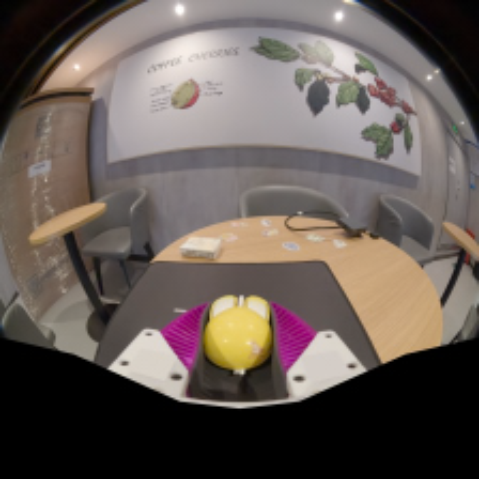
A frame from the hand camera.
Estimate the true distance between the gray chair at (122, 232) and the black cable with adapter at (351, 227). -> ~156.9 cm
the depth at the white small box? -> ~31.3 cm
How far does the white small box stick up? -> ~1.9 cm
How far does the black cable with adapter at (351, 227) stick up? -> ~3.4 cm
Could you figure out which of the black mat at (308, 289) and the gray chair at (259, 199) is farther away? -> The gray chair
